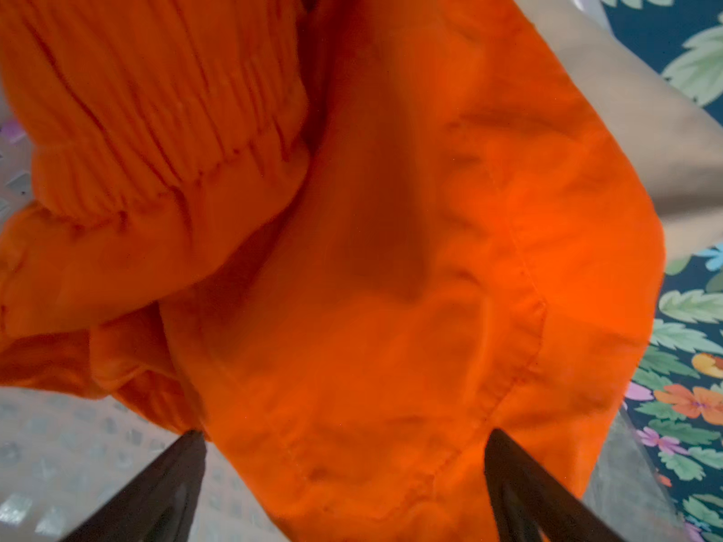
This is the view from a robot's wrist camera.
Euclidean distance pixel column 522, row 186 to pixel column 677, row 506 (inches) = 32.0
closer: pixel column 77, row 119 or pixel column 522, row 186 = pixel column 77, row 119
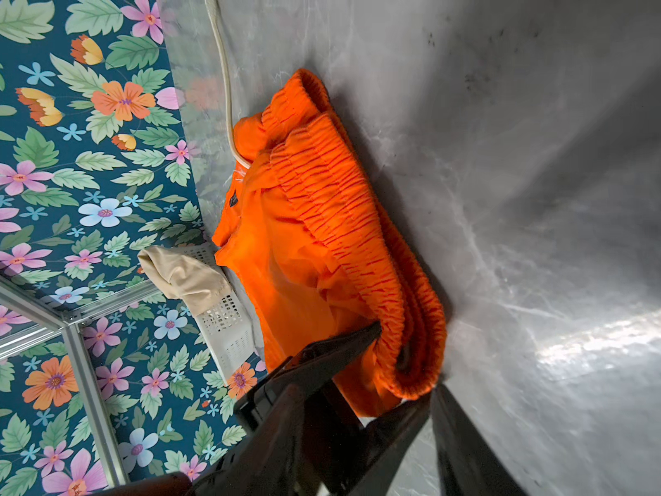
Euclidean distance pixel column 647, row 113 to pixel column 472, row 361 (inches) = 4.9
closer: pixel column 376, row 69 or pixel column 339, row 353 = pixel column 376, row 69
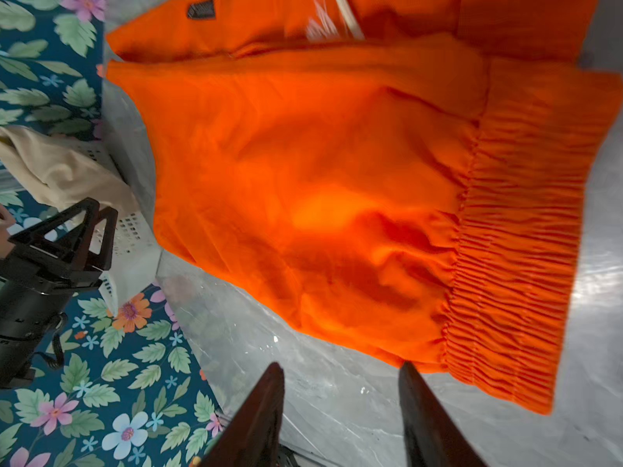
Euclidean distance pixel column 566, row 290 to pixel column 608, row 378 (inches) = 3.2
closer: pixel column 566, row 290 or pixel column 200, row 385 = pixel column 566, row 290
